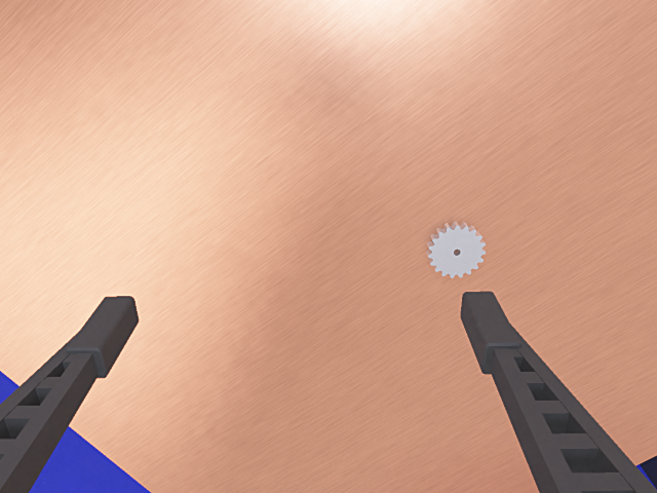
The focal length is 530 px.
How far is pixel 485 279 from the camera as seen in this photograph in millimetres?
442

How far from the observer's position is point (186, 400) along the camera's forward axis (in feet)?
1.62

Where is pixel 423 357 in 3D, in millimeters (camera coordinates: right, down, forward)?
(85, 99, 473)

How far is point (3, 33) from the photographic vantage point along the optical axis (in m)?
0.37

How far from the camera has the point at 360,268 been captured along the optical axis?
0.44m

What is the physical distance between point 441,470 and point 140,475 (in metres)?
0.30

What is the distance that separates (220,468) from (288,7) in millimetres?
424

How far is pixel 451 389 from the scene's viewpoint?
1.597 ft

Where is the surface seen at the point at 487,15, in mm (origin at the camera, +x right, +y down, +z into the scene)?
(109, -158, 363)

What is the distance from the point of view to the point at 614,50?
14.63 inches

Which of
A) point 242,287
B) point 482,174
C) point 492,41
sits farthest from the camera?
point 242,287

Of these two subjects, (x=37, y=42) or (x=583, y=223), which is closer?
(x=37, y=42)

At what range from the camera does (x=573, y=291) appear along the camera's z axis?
446 mm

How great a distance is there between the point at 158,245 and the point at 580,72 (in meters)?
0.34

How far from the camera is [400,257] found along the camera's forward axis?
435mm

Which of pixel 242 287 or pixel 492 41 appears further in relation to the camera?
pixel 242 287

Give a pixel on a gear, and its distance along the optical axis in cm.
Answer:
[459,241], 41.9 cm

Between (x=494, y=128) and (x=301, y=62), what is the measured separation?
150 millimetres
